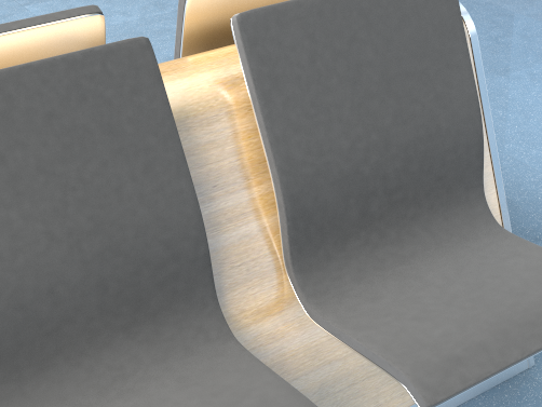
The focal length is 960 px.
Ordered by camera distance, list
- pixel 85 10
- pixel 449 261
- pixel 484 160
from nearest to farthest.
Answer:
pixel 85 10 → pixel 449 261 → pixel 484 160

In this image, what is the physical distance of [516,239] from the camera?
1966 mm

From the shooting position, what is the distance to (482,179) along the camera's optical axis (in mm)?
2020

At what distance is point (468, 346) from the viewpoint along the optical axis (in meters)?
1.63

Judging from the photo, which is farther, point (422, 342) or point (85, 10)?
point (85, 10)

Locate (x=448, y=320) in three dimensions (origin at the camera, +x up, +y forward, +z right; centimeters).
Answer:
(-21, 171, 32)

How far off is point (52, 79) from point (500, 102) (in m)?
2.26

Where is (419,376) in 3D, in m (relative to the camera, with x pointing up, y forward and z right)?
(-0.29, 1.58, 0.25)

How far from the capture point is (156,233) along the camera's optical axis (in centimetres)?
165

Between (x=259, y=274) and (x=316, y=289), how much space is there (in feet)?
0.37

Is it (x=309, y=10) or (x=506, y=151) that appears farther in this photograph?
(x=506, y=151)

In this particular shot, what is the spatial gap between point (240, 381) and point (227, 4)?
75 centimetres

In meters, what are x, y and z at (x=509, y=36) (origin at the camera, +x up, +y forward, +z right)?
(0.71, 4.06, 1.01)

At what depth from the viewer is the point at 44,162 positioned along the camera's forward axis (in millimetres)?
1561

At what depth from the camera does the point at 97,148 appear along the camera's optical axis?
1.60 m

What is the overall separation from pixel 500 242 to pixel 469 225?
79 mm

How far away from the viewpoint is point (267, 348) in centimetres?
185

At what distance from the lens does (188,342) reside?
1.71 meters

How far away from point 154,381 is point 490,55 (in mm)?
2644

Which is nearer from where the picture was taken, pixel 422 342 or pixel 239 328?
pixel 422 342

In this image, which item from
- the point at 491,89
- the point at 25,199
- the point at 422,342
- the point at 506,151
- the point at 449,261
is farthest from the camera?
the point at 491,89

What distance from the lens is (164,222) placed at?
65.2 inches

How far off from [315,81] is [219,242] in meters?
0.34
